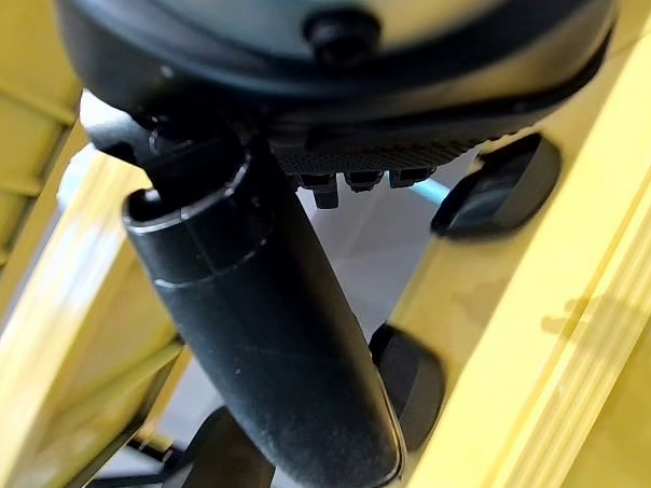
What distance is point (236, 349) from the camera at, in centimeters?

6.7cm from the camera.

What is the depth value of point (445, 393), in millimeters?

About 387mm from the camera.

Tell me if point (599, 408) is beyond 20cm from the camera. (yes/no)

yes

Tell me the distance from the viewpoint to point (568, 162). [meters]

0.376m.

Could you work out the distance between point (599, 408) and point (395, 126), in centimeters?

Approximately 32.6cm.

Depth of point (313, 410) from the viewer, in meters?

It's roughly 0.074m from the lens.

